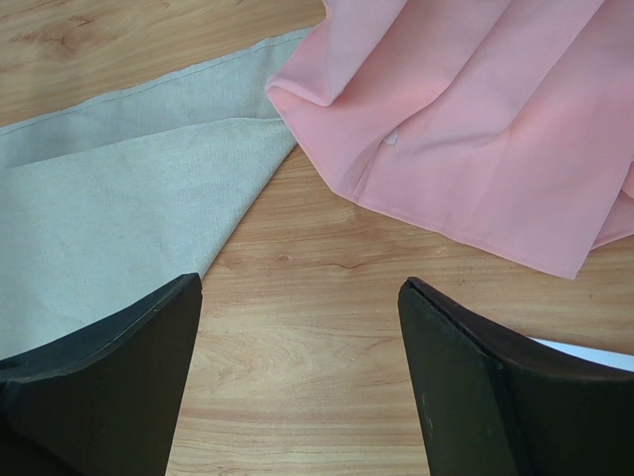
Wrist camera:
Can you tell how far the spot at pixel (120, 198) is from the camera? Give it in m. Digits only.
=> 0.438
Guess how far the napkin at (100, 208) is from the lens. Give it in m. Digits only.
=> 0.443
How much more remote from the camera is the spot at pixel (39, 317) than the spot at pixel (468, 379)? Give it in m. Digits only.
=> 0.356
Camera distance of the spot at pixel (305, 416)? Give it in m. Digits only.
=> 0.359
How far from the camera would you say the spot at pixel (334, 154) is? Give it in m. Digits only.
=> 0.366
i need the depth for the spot at pixel (340, 412)
Give it in m. Digits only.
=> 0.352
